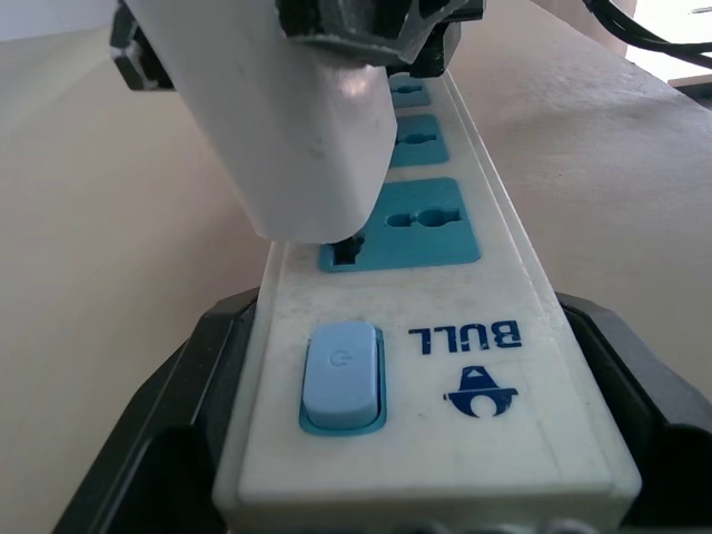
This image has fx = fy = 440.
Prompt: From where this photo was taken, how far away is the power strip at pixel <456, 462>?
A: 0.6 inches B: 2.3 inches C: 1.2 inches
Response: B

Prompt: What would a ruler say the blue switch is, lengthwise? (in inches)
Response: 0.7 inches

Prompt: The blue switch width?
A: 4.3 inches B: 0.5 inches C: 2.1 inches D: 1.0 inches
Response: B

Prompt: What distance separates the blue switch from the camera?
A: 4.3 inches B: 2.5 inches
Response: B

